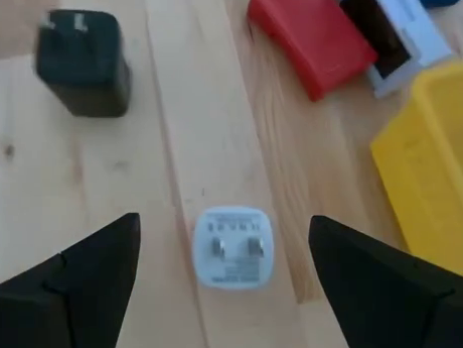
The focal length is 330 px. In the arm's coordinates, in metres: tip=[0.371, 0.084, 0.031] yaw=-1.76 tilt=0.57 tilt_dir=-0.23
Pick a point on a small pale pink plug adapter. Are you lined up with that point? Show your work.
Small pale pink plug adapter: at (233, 247)
Where the gripper would land: (224, 229)
Gap right in the picture ≈ 0.003 m
Gap up in the picture ≈ -0.006 m
Picture right, in the arm's axes = (cos(yaw), sin(yaw)) = (cos(-1.76), sin(-1.76)) = (-0.188, -0.982)
Picture up, in the arm's axes = (-sin(yaw), cos(yaw)) = (0.982, -0.188)
Move = gap right × picture right + gap up × picture up = 0.003 × (-0.188, -0.982) + (-0.006) × (0.982, -0.188) = (-0.006, -0.002) m
Goal = tip + move = (0.371, 0.084) + (-0.006, -0.002) = (0.365, 0.082) m
Length of the move = √((-0.006)² + (-0.002)²) = 0.006 m
Lined up (within 0.02 m)? 0.006 < 0.02, so yes
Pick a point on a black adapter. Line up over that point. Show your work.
Black adapter: at (83, 63)
Where the gripper would land: (224, 229)
Gap right in the picture ≈ -0.055 m
Gap up in the picture ≈ 0.063 m
Picture right, in the arm's axes = (cos(yaw), sin(yaw)) = (cos(-1.76), sin(-1.76)) = (-0.188, -0.982)
Picture up, in the arm's axes = (-sin(yaw), cos(yaw)) = (0.982, -0.188)
Move = gap right × picture right + gap up × picture up = -0.055 × (-0.188, -0.982) + 0.063 × (0.982, -0.188) = (0.072, 0.042) m
Goal = tip + move = (0.371, 0.084) + (0.072, 0.042) = (0.443, 0.126) m
Length of the move = √(0.072² + 0.042²) = 0.083 m
Lined up before moving (within 0.02 m)? 0.083 ≥ 0.02, so no
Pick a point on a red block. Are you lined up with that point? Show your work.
Red block: at (310, 39)
Where the gripper would land: (224, 229)
Gap right in the picture ≈ 0.045 m
Gap up in the picture ≈ 0.091 m
Picture right, in the arm's axes = (cos(yaw), sin(yaw)) = (cos(-1.76), sin(-1.76)) = (-0.188, -0.982)
Picture up, in the arm's axes = (-sin(yaw), cos(yaw)) = (0.982, -0.188)
Move = gap right × picture right + gap up × picture up = 0.045 × (-0.188, -0.982) + 0.091 × (0.982, -0.188) = (0.081, -0.061) m
Goal = tip + move = (0.371, 0.084) + (0.081, -0.061) = (0.452, 0.023) m
Length of the move = √(0.081² + (-0.061)²) = 0.101 m
Lined up (within 0.02 m)? 0.101 ≥ 0.02, so no
